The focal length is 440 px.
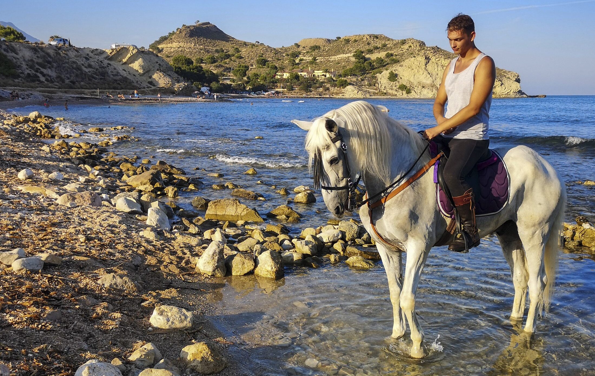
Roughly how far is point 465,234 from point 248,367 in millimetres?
2621

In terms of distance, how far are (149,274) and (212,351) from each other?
2.46 metres

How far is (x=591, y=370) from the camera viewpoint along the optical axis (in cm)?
463

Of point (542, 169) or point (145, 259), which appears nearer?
point (542, 169)

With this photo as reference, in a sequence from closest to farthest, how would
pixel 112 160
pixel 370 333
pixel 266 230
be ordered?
pixel 370 333, pixel 266 230, pixel 112 160

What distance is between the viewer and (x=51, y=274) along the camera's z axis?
5.19m

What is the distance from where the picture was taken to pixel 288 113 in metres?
61.4

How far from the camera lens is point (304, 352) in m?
4.84

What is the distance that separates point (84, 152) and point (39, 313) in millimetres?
16157

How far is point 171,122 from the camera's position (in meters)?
42.8

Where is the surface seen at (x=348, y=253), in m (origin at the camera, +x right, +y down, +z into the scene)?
(0.94, 1.22, 8.09)

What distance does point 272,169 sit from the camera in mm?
18397

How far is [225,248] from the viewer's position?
24.1 feet

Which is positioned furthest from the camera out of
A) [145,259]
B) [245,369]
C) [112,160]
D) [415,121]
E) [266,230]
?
[415,121]

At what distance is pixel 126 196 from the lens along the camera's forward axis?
967 centimetres

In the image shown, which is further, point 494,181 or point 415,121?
point 415,121

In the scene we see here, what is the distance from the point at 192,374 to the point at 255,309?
71.4 inches

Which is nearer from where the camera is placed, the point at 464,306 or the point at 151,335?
the point at 151,335

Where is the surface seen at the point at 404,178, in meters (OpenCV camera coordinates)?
(1.06, -0.10, 4.33)

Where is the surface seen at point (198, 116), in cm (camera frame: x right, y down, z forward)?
(-1172, -845, 5176)

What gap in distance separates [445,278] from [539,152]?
1946cm

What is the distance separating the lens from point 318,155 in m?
3.79

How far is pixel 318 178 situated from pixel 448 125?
4.79 feet
